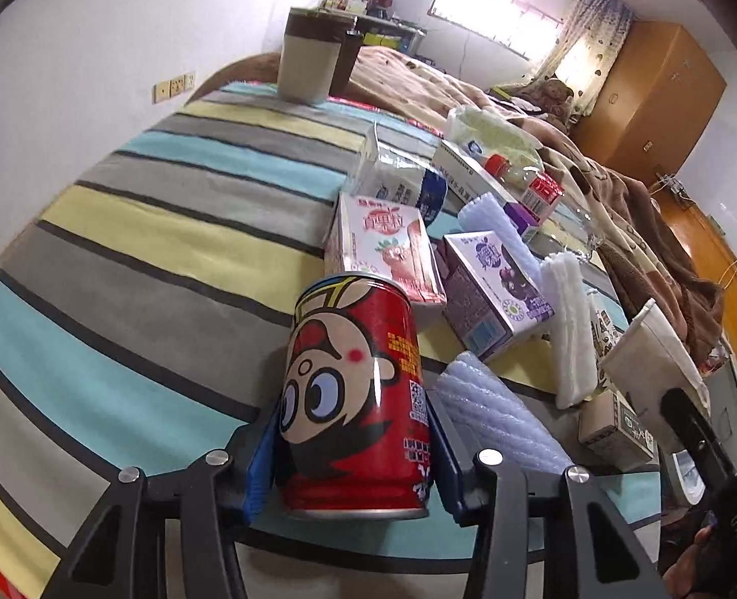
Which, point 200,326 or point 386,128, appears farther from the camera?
point 386,128

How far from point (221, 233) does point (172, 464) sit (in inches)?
5.18

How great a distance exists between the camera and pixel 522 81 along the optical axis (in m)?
1.76

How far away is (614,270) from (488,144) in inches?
15.76

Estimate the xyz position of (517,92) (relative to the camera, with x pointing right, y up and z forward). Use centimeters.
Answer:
(117.2, 162.6, 183.5)

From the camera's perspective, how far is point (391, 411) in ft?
0.28

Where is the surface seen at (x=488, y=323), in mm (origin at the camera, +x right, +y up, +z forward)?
(62, -12, 154)

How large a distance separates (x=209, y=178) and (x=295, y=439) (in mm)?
200

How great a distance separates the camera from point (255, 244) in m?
0.17

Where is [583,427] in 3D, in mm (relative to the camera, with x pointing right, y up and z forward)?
(146, -83, 160)

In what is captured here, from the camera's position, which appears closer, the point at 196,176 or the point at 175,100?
the point at 196,176

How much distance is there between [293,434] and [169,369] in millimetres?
73

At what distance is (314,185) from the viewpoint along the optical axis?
22.5cm

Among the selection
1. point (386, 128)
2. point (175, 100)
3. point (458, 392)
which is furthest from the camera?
point (175, 100)

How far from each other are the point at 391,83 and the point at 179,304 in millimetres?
787

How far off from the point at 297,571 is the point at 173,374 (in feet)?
0.32

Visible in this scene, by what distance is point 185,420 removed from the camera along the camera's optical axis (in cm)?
10.5

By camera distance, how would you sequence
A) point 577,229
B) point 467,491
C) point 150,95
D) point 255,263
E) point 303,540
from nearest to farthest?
1. point 467,491
2. point 303,540
3. point 255,263
4. point 577,229
5. point 150,95

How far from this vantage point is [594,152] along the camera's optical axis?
1.60 meters

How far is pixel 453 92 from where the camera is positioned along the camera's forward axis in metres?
0.90

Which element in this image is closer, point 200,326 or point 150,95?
point 200,326

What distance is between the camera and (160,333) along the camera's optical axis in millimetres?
123

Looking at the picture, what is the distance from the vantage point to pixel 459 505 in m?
0.06
